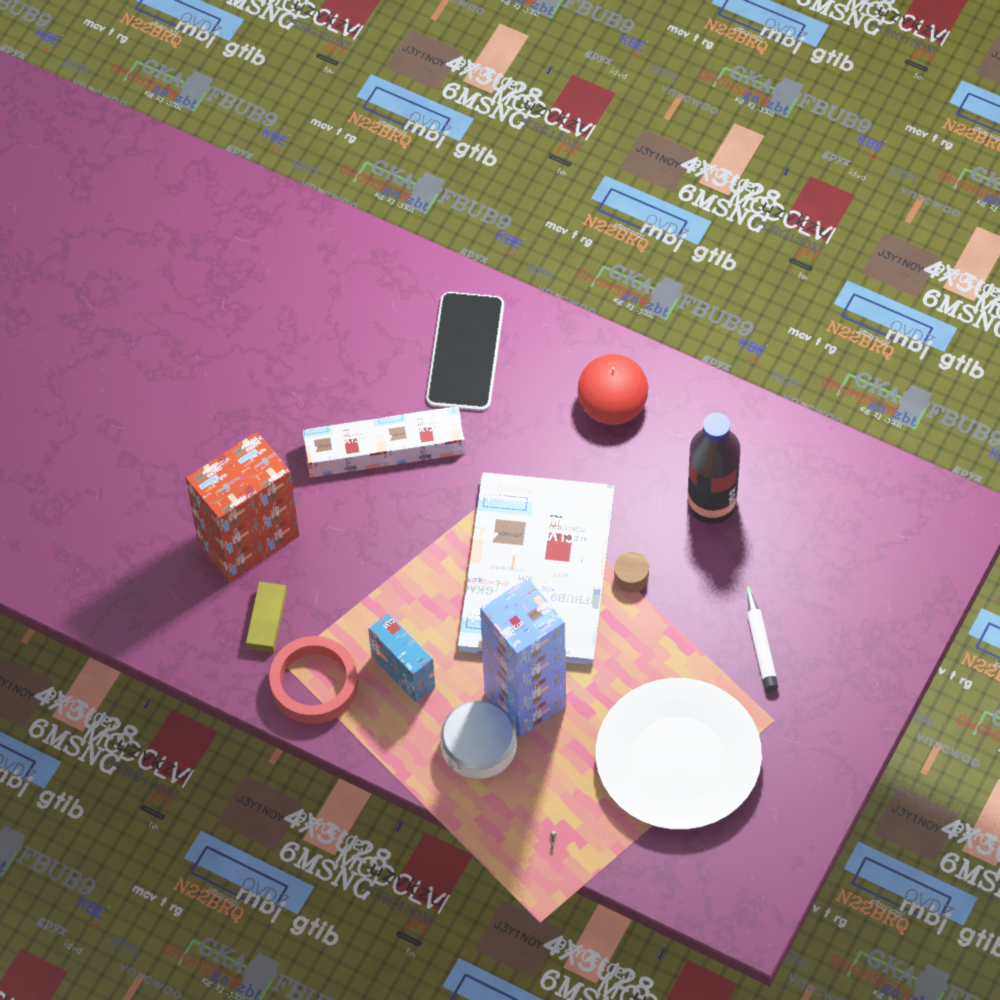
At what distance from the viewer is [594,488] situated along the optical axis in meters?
4.449

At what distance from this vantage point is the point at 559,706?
431.9cm

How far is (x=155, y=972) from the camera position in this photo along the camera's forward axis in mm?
4919

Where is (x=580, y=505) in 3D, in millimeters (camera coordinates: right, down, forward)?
(94, 6, 4439)

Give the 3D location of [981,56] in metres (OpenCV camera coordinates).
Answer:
(0.703, -0.648, 5.577)

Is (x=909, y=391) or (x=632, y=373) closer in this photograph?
(x=632, y=373)

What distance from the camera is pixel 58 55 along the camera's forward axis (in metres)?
5.611

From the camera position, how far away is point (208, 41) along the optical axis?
561.7cm

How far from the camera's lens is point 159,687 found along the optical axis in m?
4.375

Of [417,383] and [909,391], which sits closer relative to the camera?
[417,383]

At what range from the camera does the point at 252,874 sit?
4982 millimetres

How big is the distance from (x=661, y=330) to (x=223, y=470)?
1.202m

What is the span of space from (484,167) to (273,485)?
1301 millimetres

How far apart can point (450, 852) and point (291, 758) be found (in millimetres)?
252

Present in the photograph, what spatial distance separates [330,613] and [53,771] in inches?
31.67

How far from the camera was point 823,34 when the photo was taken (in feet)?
18.376

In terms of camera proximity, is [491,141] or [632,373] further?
[491,141]
